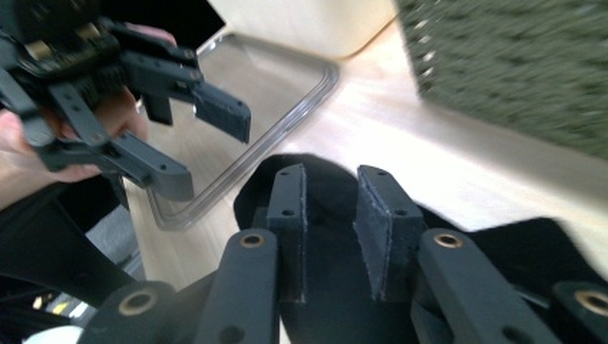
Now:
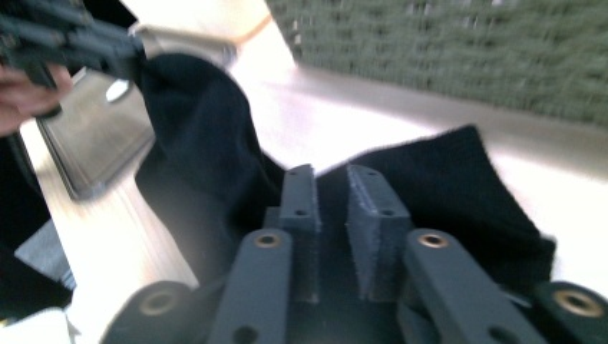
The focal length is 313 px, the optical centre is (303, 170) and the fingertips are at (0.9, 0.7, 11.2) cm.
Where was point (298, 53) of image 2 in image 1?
[426, 87]
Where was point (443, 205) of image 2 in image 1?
out of view
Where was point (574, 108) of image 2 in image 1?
out of view
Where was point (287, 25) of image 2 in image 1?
[420, 56]
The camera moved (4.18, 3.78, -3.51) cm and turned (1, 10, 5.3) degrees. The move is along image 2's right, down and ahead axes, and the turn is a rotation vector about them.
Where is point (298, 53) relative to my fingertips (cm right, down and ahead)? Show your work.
Same point in image 1: (426, 87)
Lens distortion: small
Corrected for the turn = (426, 87) rotated by (-1, -10, -5.3) degrees = (359, 89)
Disparity in x = 359 - 298 = 61 px
Pixels from centre = 359 - 303 = 56 px
Depth = (focal length * move right - pixels from centre * move ahead) / disparity = (313 * 4.18 - 56 * (-3.51)) / 61 = (1308.34 - (-196.56)) / 61 = 1504.9 / 61 = 24.7 cm
Right of the camera = (x - centre x) * depth / focal length = (298 - 303) * 24.7 / 313 = -0.4 cm
Down from the camera = (y - centre y) * depth / focal length = (53 - 170) * 24.7 / 313 = -9.2 cm
Offset = (right, down, depth) - fingertips = (-0.4, -9.2, 24.7) - (0.9, 0.7, 11.2) = (-1.3, -9.9, 13.5) cm
Between the fingers? no
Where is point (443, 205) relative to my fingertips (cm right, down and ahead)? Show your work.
Same point in image 1: out of view, so can't triangulate
Depth ~ 11.4 cm
Right of the camera = (x - centre x) * depth / focal length = (443 - 303) * 11.4 / 313 = 5.1 cm
Down from the camera = (y - centre y) * depth / focal length = (205 - 170) * 11.4 / 313 = 1.3 cm
Offset = (right, down, depth) - fingertips = (5.1, 1.3, 11.4) - (0.9, 0.7, 11.2) = (4.2, 0.6, 0.2) cm
Between the fingers? maybe
